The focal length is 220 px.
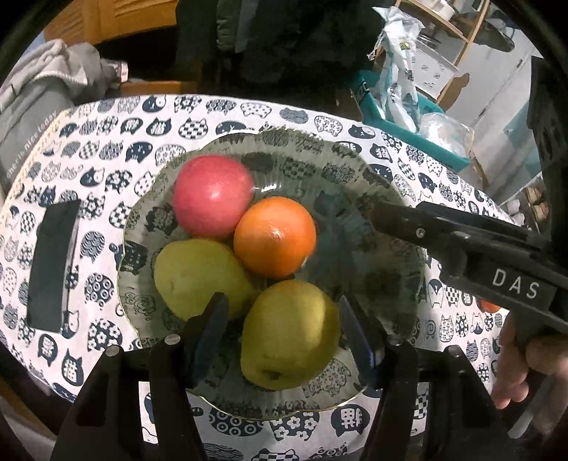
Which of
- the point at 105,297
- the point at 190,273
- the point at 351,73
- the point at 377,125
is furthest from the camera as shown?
the point at 351,73

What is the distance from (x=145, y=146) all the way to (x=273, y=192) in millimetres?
181

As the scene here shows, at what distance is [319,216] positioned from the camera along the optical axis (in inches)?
8.77

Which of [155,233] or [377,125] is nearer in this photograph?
[155,233]

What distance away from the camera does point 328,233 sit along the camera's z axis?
215 mm

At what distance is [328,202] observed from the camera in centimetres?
23.0

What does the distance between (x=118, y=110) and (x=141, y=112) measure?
50 mm

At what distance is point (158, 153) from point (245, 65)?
0.991 ft

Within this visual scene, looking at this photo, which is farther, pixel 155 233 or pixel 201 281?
pixel 155 233

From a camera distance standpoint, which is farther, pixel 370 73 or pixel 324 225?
pixel 370 73

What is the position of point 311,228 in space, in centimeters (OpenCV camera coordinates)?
(2.0, -0.2, 16.5)

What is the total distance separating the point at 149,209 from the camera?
17.2 cm

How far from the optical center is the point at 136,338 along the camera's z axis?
13.9cm

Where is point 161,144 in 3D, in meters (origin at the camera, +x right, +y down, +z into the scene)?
(-0.155, -0.111, 0.233)

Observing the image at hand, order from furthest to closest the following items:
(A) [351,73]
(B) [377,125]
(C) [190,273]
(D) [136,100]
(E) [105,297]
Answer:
1. (A) [351,73]
2. (B) [377,125]
3. (D) [136,100]
4. (E) [105,297]
5. (C) [190,273]

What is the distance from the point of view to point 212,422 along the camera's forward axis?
11.3 cm

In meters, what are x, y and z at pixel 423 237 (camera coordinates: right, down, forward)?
(0.065, 0.003, 0.087)

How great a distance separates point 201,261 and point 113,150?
0.235 metres

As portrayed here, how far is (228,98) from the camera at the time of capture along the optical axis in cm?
26.4

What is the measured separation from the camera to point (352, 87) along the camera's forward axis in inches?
18.29

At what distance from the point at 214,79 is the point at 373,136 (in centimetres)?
50.3

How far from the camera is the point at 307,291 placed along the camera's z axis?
122mm

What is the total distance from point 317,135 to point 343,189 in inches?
3.88
